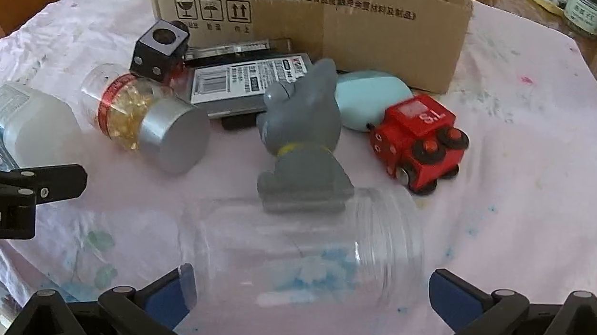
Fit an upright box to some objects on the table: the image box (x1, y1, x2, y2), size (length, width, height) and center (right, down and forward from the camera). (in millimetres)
- gray cat figurine: [257, 59, 354, 210], [68, 41, 53], [0, -8, 175] mm
- red toy truck: [369, 94, 469, 195], [48, 48, 28], [68, -13, 196] mm

